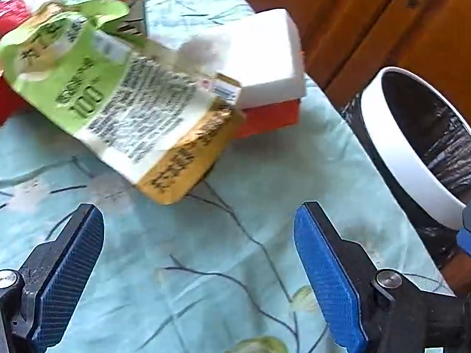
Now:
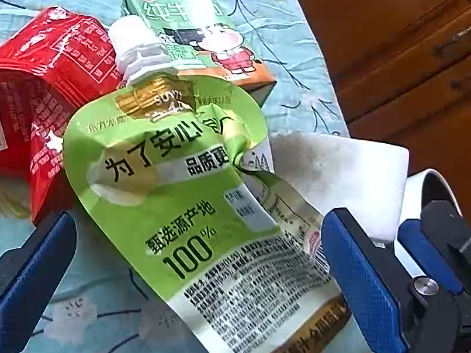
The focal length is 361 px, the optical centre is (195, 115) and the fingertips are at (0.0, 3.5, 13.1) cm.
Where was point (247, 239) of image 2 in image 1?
[121, 74]
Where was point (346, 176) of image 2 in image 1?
[235, 48]
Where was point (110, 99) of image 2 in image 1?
[24, 25]
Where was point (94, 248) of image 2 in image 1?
[45, 145]
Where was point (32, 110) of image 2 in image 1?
out of view
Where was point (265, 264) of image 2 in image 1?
[144, 91]
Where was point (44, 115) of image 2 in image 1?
out of view
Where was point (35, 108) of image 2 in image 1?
out of view
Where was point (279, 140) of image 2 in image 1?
[184, 46]
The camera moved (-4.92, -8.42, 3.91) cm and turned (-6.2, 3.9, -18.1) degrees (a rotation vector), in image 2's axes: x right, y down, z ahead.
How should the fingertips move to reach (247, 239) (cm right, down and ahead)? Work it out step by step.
Match in image 1: (121, 74)
Lens distortion: small
Without the rotation = (121, 74) rotated by (6.2, -3.9, 18.1) degrees = (117, 8)
Shift in y = 8 - 239 = -231 px
Pixels from centre = 8 - 115 = -107 px
Depth = (focal length · move down - pixels from centre · move ahead) / shift = (361 · (-8.42) - (-107) · 3.91) / (-231) = (-3039.62 - (-418.37)) / (-231) = -2621.25 / (-231) = 11.3 cm
Right of the camera ≈ 1.7 cm
Down from the camera ≈ 4.1 cm
From the fingertips = (right, down, depth) - fingertips = (1.7, 4.1, 11.3) - (0.0, 3.5, 13.1) = (1.7, 0.6, -1.8) cm
Is that point where the fingertips would close? yes
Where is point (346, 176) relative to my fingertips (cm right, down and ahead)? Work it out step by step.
Match in image 1: (235, 48)
Lens distortion: large, but it has little effect on this depth
Without the rotation = (235, 48) rotated by (6.2, -3.9, 18.1) degrees = (237, 20)
Shift in y = 20 - 176 = -156 px
Pixels from centre = 20 - 115 = -95 px
Depth = (focal length · move down - pixels from centre · move ahead) / shift = (361 · (-8.42) - (-95) · 3.91) / (-156) = (-3039.62 - (-371.45)) / (-156) = -2668.17 / (-156) = 17.1 cm
Right of the camera ≈ 7.7 cm
Down from the camera ≈ 3.1 cm
From the fingertips = (right, down, depth) - fingertips = (7.7, 3.1, 17.1) - (0.0, 3.5, 13.1) = (7.7, -0.4, 4.0) cm
Is that point where the fingertips would close? no
